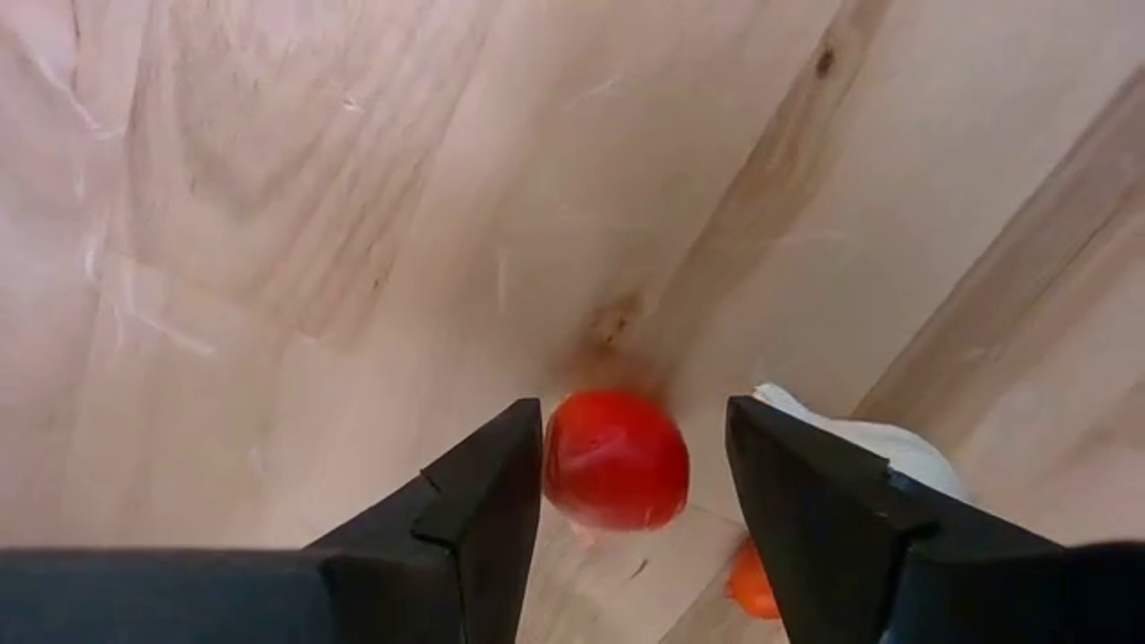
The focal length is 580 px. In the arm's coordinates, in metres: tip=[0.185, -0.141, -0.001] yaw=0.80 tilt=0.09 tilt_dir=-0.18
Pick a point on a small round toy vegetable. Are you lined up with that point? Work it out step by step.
Small round toy vegetable: pixel (614, 440)
Where the gripper would land: (630, 428)
Error right in the picture ≈ -0.004 m
Error up in the picture ≈ 0.003 m
Picture right, in the arm's axes = (cos(yaw), sin(yaw)) = (cos(0.80), sin(0.80)) = (0.697, 0.717)
Picture up, in the arm's axes = (-sin(yaw), cos(yaw)) = (-0.717, 0.697)
Move = error right × picture right + error up × picture up = -0.004 × (0.697, 0.717) + 0.003 × (-0.717, 0.697) = (-0.005, -0.001) m
New position = tip + move = (0.185, -0.141) + (-0.005, -0.001) = (0.180, -0.142) m
Length of the move = √((-0.005)² + (-0.001)²) = 0.005 m
Lined up (within 0.02 m)? 0.005 < 0.02, so yes
